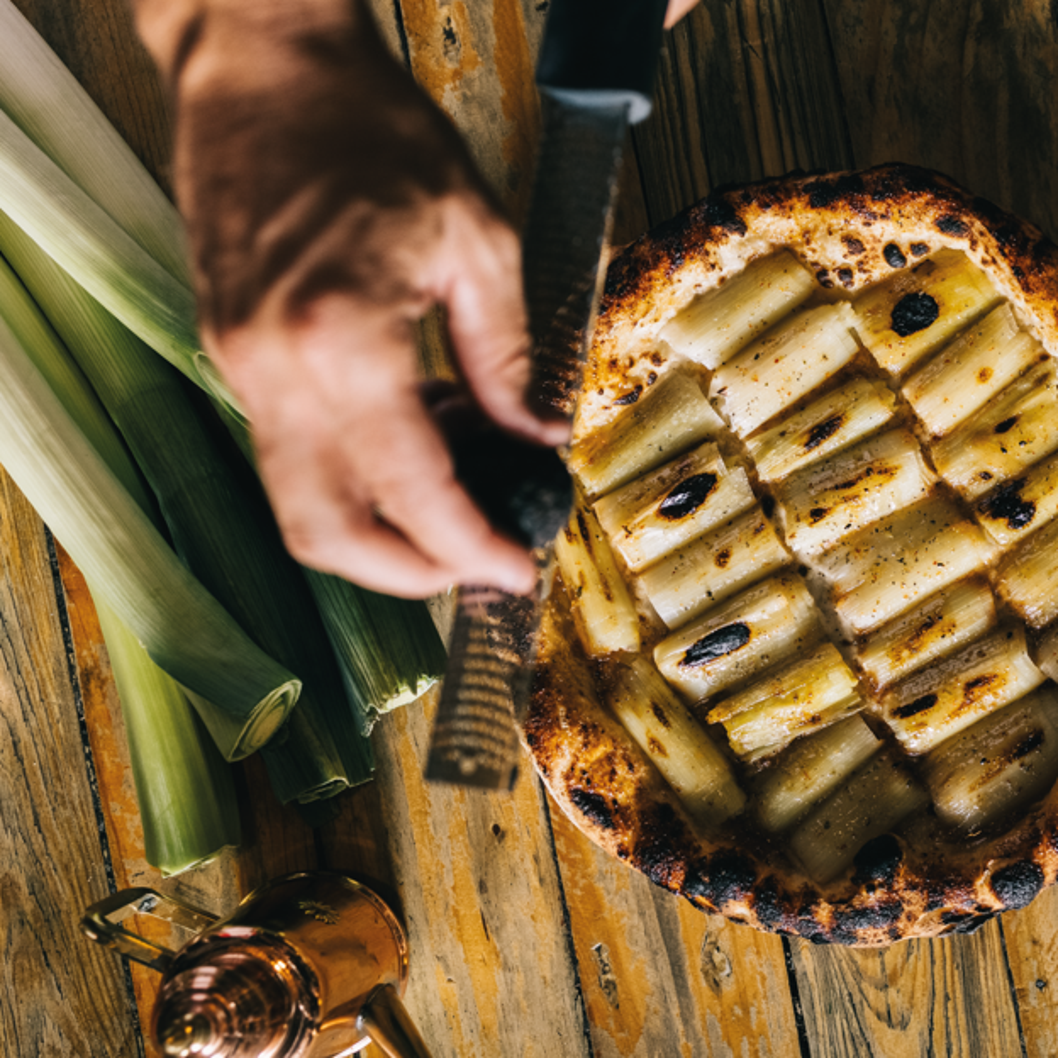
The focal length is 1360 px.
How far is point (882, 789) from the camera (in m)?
0.556
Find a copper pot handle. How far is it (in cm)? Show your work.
Location: (133, 941)
Edge pixels: (82, 924), (217, 921)
Span in the image = √((217 - 82)² + (924 - 921)²) = 135 px
Real span ≈ 5.6 cm
Distance from the camera = focal length · real span / span in the image = 1360 · 5.6 / 135 = 56.4 cm
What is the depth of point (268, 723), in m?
0.592
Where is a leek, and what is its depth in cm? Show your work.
Location: (168, 758)
Edge pixels: (97, 592), (206, 857)
Span in the image = √((206 - 97)² + (857 - 592)²) = 287 px
Real span ≈ 12.7 cm
Distance from the camera = focal length · real span / span in the image = 1360 · 12.7 / 287 = 60.2 cm
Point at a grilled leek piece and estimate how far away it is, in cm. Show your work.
Location: (901, 563)
Edge pixels: (835, 595), (975, 526)
Span in the image = √((975 - 835)² + (595 - 526)²) = 156 px
Real span ≈ 6.5 cm
Distance from the camera = focal length · real span / span in the image = 1360 · 6.5 / 156 = 56.7 cm
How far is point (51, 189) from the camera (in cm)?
57.5
